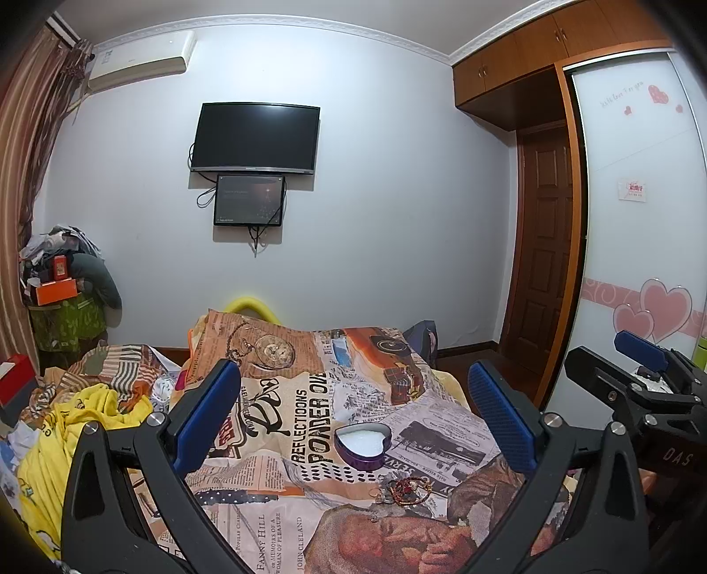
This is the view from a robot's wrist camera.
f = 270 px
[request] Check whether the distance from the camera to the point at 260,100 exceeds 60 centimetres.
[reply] Yes.
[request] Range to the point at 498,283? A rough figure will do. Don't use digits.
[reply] Two hundred fifteen centimetres.
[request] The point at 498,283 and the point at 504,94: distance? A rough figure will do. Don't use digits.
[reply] One hundred fifty-six centimetres.
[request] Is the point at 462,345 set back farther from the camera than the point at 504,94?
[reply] Yes.
